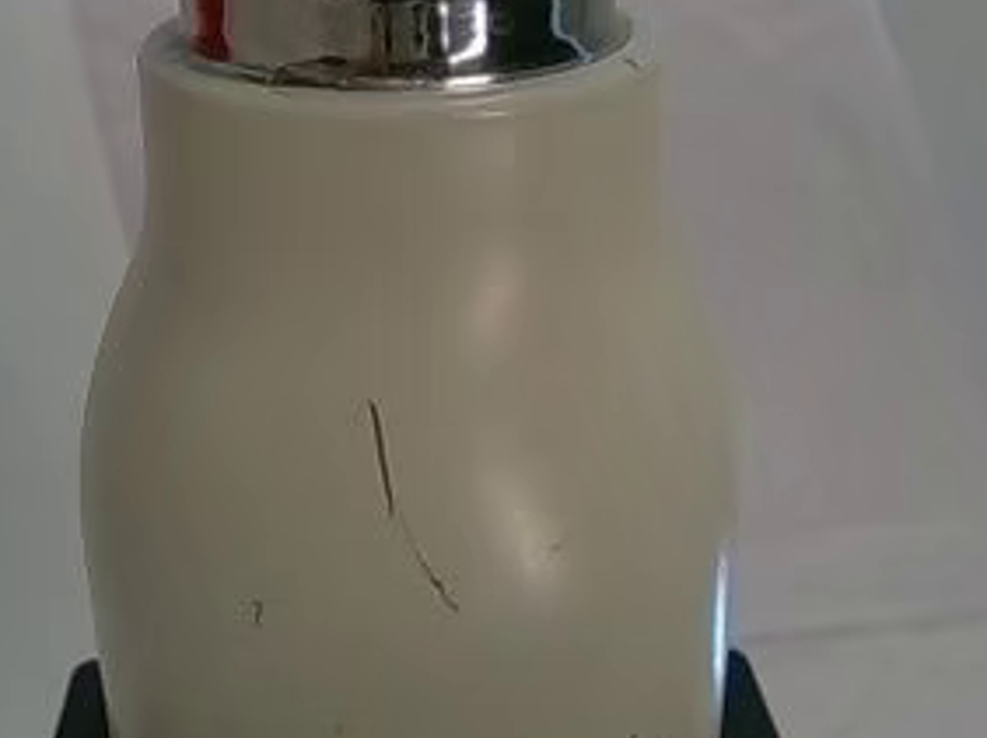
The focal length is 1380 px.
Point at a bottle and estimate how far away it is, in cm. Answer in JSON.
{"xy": [411, 508], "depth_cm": 12.3}
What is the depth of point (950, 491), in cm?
51.4
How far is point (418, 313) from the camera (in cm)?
11.9
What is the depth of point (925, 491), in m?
0.516
